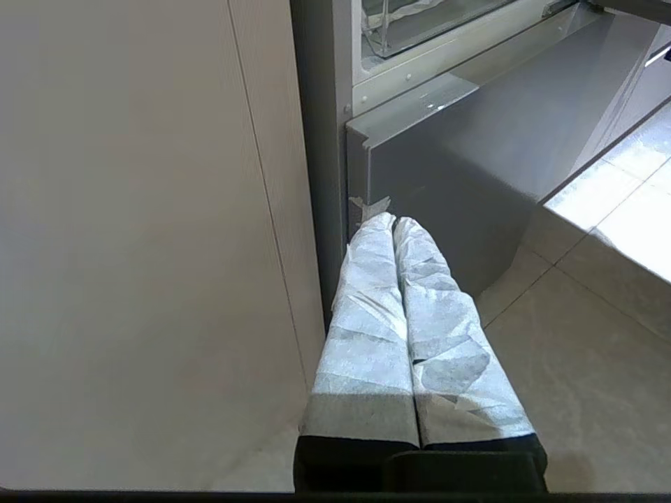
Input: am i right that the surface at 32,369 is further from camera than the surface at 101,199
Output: Yep
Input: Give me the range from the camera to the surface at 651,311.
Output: 1255mm
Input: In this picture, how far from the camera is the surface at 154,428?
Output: 742mm
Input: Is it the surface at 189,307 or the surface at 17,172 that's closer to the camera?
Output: The surface at 17,172
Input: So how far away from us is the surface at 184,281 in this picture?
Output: 577mm
